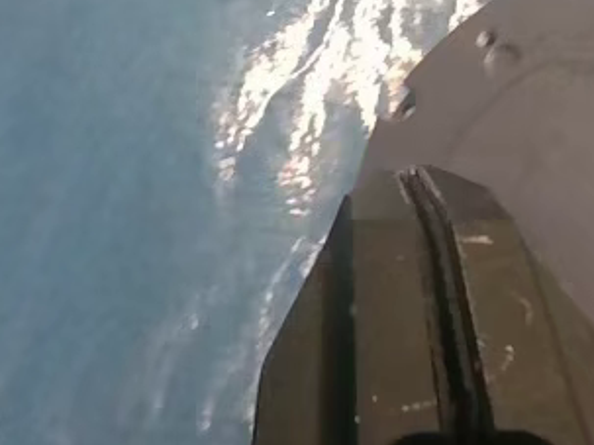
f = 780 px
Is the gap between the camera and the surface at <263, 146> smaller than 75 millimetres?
no
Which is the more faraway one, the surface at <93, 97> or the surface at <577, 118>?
the surface at <93, 97>
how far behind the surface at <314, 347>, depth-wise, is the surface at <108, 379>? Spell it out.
eighty-two millimetres
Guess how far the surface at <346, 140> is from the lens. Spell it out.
one hundred eighty-five millimetres
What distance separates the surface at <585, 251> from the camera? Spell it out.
ninety-four millimetres
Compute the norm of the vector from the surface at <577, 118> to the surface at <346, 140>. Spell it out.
eighty-eight millimetres
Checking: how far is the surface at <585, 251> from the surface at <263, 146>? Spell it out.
one hundred one millimetres
